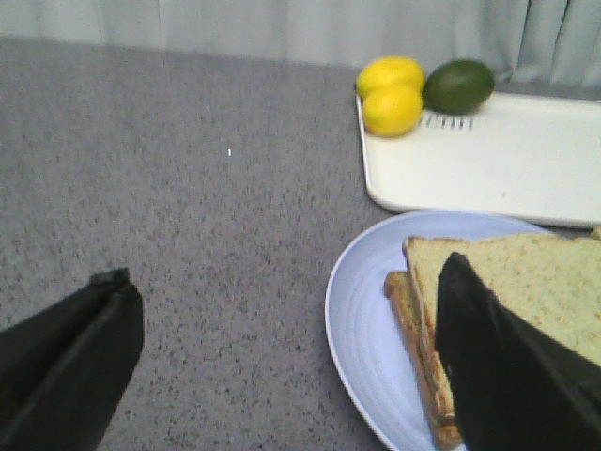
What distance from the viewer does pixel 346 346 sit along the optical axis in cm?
28.3

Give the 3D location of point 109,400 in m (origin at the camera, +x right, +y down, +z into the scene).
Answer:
(-0.036, 0.036, 0.086)

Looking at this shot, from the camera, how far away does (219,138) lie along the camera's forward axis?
49.3 centimetres

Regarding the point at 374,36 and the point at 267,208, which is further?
the point at 374,36

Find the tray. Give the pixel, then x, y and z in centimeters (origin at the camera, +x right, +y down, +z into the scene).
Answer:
(488, 160), at (20.0, -4.7, 49.3)

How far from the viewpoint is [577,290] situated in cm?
26.9

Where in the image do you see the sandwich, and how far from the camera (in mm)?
(535, 272), 280 mm

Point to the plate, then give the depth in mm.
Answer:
(366, 311), 318 mm

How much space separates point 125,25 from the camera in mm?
666

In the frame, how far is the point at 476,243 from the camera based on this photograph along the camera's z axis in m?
0.300

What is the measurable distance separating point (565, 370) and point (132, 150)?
45.2 cm

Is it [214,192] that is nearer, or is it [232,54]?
[214,192]

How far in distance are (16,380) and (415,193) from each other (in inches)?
15.84

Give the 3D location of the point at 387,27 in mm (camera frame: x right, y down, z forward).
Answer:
(123, -253, 662)

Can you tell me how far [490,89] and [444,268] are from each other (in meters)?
0.509

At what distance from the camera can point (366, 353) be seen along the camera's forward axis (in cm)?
29.2

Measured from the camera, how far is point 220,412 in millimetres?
262

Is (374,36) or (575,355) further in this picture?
(374,36)

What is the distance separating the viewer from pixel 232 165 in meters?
0.455

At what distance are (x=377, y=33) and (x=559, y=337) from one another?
0.527 m
